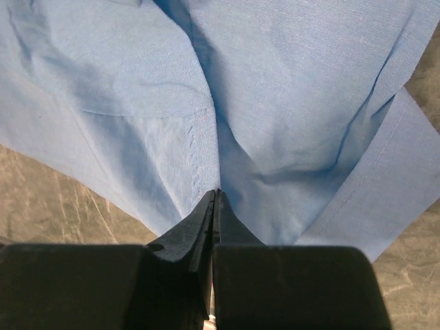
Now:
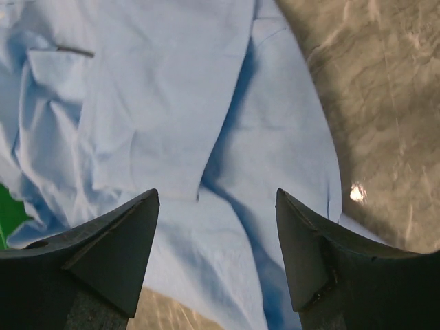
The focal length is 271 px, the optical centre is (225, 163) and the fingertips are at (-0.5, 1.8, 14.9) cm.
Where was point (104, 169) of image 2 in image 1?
out of view
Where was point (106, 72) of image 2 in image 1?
out of view
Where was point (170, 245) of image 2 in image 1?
[75, 99]
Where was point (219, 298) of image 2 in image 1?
[146, 186]
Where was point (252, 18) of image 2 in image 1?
out of view
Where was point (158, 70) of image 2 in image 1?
out of view
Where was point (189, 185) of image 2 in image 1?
out of view
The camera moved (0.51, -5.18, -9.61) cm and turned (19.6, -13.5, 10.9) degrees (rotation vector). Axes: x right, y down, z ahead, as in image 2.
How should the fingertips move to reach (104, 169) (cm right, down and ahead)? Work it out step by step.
In image 1: out of view, so can't triangulate
Estimated depth ~ 26.6 cm
Right of the camera = (x - centre x) * depth / focal length = (104 - 225) * 26.6 / 271 = -11.9 cm
Down from the camera = (y - centre y) * depth / focal length = (169 - 163) * 26.6 / 271 = 0.6 cm
Offset = (right, down, depth) - fingertips = (-11.9, 0.6, 26.6) - (-0.5, 1.8, 14.9) = (-11.4, -1.2, 11.7) cm
Is that point where the fingertips would close? no
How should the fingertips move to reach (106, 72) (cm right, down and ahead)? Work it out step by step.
In image 1: out of view, so can't triangulate
Estimated depth ~ 24.7 cm
Right of the camera ~ -11.0 cm
Down from the camera ~ -8.4 cm
Offset = (right, down, depth) - fingertips = (-11.0, -8.4, 24.7) - (-0.5, 1.8, 14.9) = (-10.5, -10.2, 9.8) cm
Is that point where the fingertips would close? no
